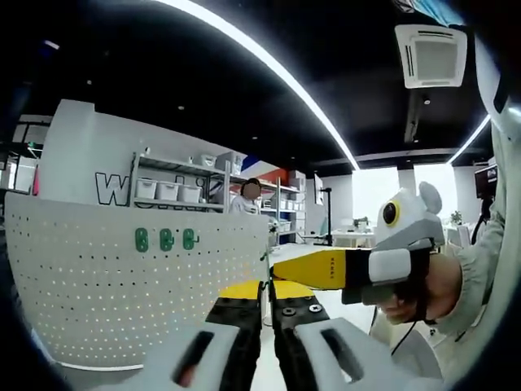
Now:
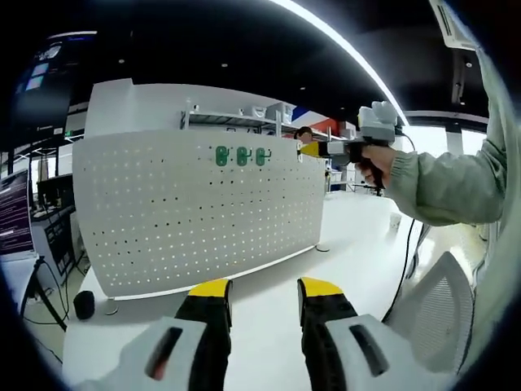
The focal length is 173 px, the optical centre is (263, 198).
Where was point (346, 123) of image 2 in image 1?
[296, 172]
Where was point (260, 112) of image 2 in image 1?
[210, 161]
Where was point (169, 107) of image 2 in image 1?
[124, 145]
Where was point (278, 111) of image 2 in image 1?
[228, 161]
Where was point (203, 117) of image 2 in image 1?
[153, 162]
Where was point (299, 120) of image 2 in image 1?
[249, 170]
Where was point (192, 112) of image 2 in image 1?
[143, 154]
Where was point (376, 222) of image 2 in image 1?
hidden
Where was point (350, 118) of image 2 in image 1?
[300, 167]
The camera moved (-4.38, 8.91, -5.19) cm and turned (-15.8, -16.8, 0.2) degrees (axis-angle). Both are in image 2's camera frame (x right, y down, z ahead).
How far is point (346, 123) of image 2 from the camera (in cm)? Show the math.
In image 1: (296, 172)
Lens distortion: too large to triangulate
Estimated depth: about 449.0 cm
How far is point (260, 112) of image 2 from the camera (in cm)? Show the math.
In image 1: (210, 161)
Lens distortion: too large to triangulate
Estimated depth: about 267.9 cm
